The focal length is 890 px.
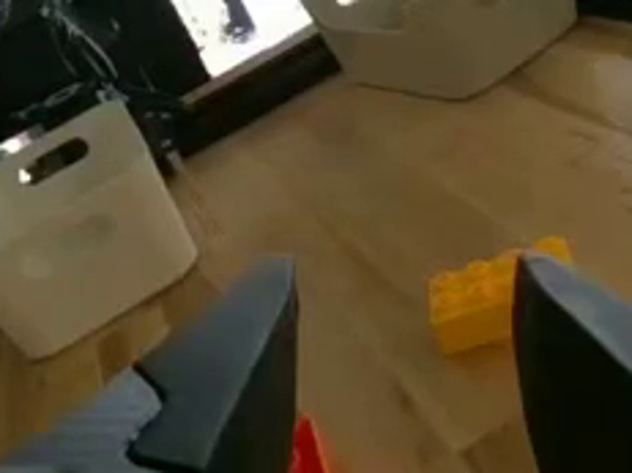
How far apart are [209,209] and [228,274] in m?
0.111

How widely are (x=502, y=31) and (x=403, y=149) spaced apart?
10.6 centimetres

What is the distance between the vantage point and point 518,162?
49.9 cm

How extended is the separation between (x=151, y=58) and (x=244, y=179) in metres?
0.530

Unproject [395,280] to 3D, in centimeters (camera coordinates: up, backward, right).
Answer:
(-2.1, -45.8, 4.1)

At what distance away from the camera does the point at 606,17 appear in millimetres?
608

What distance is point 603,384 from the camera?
8.1cm

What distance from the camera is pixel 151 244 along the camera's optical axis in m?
0.551

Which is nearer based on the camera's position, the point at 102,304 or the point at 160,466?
the point at 160,466

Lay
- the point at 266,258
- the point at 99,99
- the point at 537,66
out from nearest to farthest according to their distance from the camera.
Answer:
the point at 266,258
the point at 537,66
the point at 99,99

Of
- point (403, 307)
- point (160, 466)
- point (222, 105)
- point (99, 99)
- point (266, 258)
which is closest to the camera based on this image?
point (160, 466)

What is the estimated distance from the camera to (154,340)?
0.519 metres

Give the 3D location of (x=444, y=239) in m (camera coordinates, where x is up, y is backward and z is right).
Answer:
(-0.001, -0.469, 0.068)

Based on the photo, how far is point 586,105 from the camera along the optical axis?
0.520 m

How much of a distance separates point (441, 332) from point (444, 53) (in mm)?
259

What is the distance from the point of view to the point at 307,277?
0.499 metres

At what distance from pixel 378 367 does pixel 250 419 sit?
0.339m

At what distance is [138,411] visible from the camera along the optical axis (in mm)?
69

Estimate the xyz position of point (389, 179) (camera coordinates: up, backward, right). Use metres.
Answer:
(0.037, -0.553, 0.046)

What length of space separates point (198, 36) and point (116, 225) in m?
0.691

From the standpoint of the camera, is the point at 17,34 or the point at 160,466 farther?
the point at 17,34

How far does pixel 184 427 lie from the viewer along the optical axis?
0.066 m

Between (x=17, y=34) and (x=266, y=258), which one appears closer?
(x=266, y=258)
